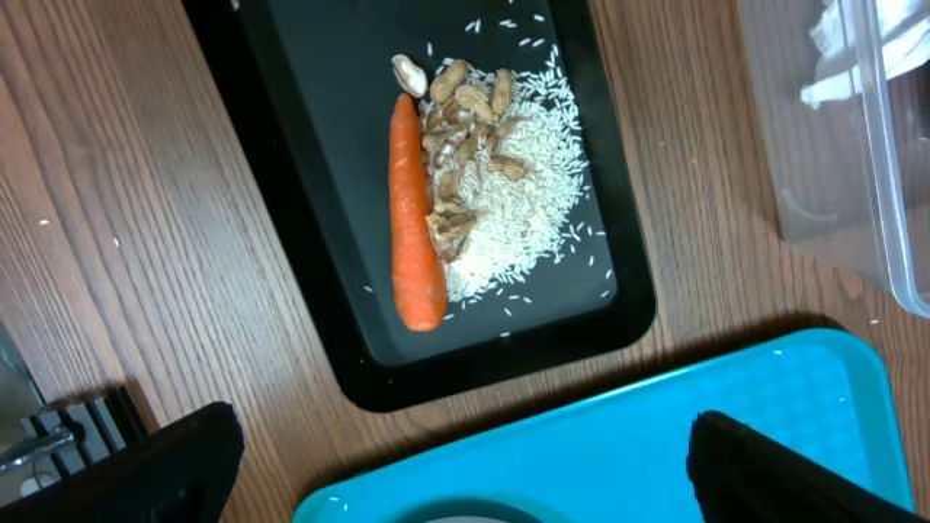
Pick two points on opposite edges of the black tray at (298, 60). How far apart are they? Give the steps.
True size ≈ 19.2 cm
Opposite edges: (270, 210), (613, 117)
Size in the image = sqrt((613 - 270)^2 + (210 - 117)^2) = 355 px
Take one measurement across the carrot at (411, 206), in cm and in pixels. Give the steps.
True size ≈ 13.4 cm
Opposite edges: (402, 95), (423, 331)
Size in the image = sqrt((423 - 402)^2 + (331 - 95)^2) = 237 px
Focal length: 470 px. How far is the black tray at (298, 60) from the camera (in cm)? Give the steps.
Distance = focal length * true size / size in the image = 470 * 19.2 / 355 = 25.4 cm
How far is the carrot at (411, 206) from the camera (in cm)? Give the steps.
Distance = focal length * true size / size in the image = 470 * 13.4 / 237 = 26.6 cm
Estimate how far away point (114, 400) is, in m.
0.314
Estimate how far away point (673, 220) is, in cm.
29.0
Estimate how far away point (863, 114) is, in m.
0.183
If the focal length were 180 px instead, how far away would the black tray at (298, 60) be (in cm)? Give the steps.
Distance = focal length * true size / size in the image = 180 * 19.2 / 355 = 9.7 cm
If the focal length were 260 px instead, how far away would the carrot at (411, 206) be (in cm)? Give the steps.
Distance = focal length * true size / size in the image = 260 * 13.4 / 237 = 14.7 cm
